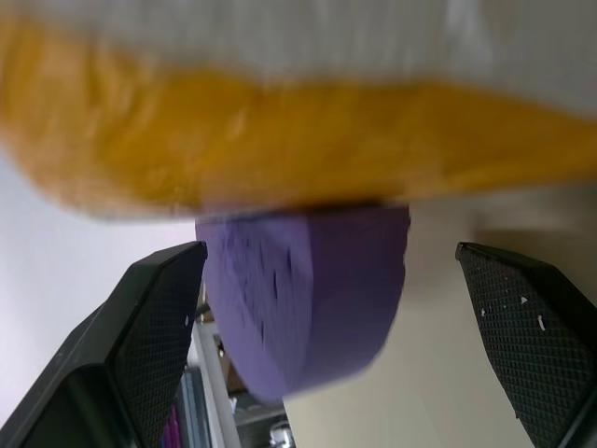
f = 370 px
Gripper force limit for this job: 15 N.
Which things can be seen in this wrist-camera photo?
Black gripper fingers, a purple object, an orange and grey item, a pale surface

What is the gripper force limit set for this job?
15 N

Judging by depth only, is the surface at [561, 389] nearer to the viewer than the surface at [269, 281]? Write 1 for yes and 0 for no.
1

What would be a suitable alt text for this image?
Close-up view from a gripper over a pale surface with colourful objects between and above its fingers.

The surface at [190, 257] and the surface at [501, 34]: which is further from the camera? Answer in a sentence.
Of the surface at [190, 257] and the surface at [501, 34], the more distant from the viewpoint is the surface at [190, 257].

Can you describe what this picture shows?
Two black textured gripper fingers flank a purple block-like object on a pale surface, while a blurry orange and grey item fills the top of the view.

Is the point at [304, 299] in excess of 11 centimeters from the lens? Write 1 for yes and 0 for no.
0

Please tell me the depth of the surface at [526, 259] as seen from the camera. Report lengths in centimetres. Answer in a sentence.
The surface at [526, 259] lies at roughly 7.9 centimeters from the camera.

